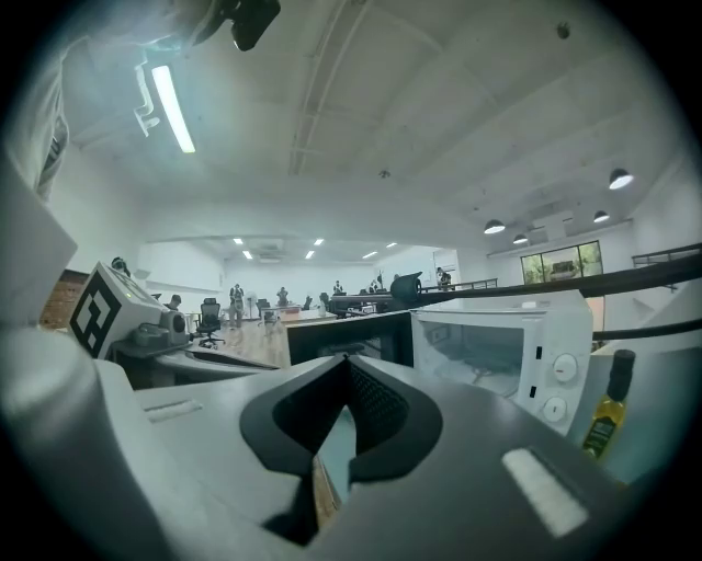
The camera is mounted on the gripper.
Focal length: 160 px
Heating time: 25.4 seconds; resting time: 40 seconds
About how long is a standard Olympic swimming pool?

50 metres

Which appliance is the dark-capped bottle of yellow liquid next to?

the white microwave

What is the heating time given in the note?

25.4 seconds

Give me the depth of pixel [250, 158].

Approx. 2.017 metres.

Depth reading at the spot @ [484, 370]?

Approx. 0.361 metres.

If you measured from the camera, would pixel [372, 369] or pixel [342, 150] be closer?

Pixel [372, 369].

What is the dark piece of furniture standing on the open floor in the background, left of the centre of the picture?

chair

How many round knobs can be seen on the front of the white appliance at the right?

two

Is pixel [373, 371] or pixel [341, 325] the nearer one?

Pixel [373, 371].

